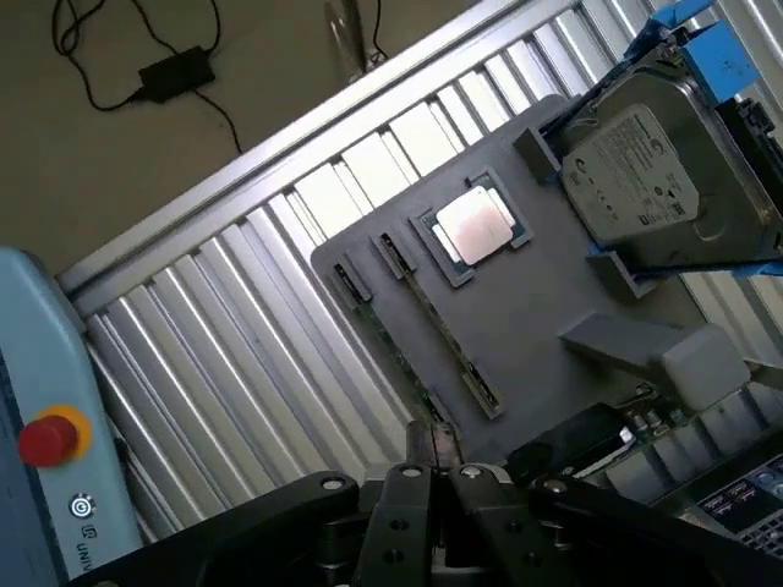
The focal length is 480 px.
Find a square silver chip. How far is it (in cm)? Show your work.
Pixel: (475, 226)
Opposite edges: (455, 199), (494, 253)
Span in pixels = √((494 - 455)² + (253 - 199)²) = 67 px
Physical span ≈ 4.3 cm
Depth = focal length · physical span / span in pixels = 480 · 4.3 / 67 = 30.8 cm
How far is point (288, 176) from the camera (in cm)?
33.8
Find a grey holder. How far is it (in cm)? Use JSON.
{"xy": [538, 318], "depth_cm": 33.2}
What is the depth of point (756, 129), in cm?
18.2
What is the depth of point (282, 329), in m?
0.343
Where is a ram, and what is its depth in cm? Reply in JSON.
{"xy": [441, 324], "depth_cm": 33.1}
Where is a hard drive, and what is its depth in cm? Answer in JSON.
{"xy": [642, 159], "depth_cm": 23.0}
